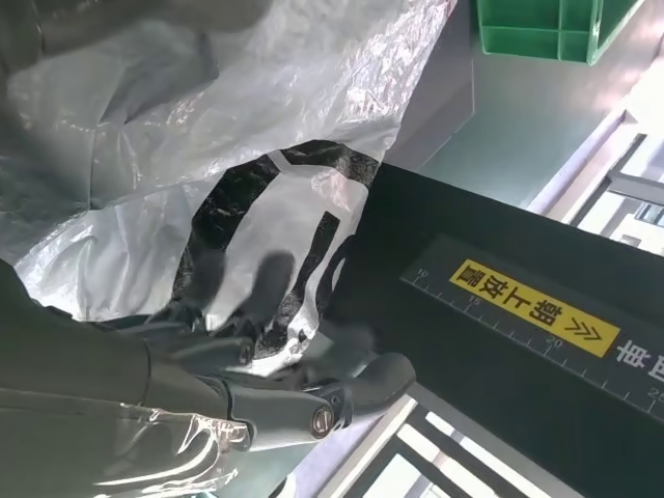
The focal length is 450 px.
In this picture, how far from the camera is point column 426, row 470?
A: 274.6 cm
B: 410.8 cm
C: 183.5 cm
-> A
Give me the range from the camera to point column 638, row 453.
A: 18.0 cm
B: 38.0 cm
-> A
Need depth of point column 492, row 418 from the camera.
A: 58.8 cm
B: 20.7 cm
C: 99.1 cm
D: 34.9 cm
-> B
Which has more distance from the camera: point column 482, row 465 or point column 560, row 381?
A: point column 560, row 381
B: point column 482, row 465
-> B
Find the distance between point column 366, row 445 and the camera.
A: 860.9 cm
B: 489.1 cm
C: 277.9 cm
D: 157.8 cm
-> C
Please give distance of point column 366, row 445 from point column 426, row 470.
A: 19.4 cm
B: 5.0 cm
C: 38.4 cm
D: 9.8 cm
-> C
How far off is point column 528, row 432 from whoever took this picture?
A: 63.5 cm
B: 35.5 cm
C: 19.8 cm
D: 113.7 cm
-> C
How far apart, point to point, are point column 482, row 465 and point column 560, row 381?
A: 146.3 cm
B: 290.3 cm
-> B
